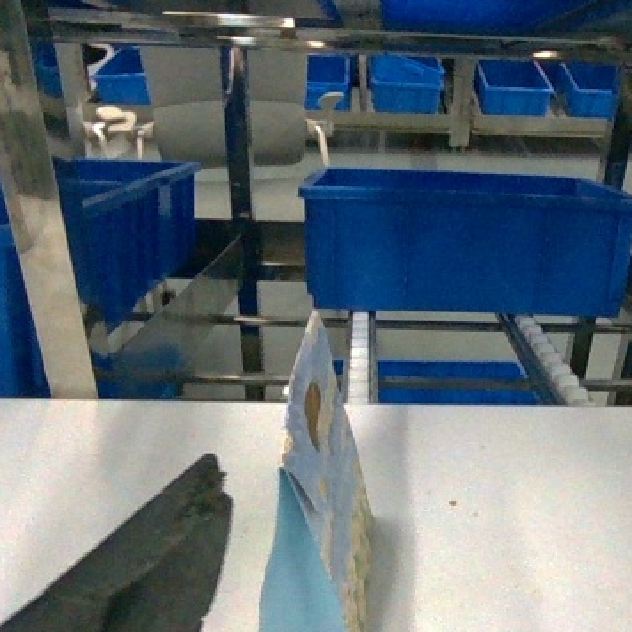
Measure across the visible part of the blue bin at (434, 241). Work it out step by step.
Physical size ≈ 43.0 cm
Endpoints: (308, 238), (629, 246)
Apparent size = √((629 - 308)² + (246 - 238)²) = 321 px
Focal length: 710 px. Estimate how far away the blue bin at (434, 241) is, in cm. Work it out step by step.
Depth = focal length · physical size / apparent size = 710 · 43.0 / 321 = 95.1 cm
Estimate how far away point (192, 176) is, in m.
1.15
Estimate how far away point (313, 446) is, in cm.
33.2
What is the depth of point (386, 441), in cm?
53.6
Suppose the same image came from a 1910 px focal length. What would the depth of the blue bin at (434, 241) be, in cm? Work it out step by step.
Depth = focal length · physical size / apparent size = 1910 · 43.0 / 321 = 255.9 cm
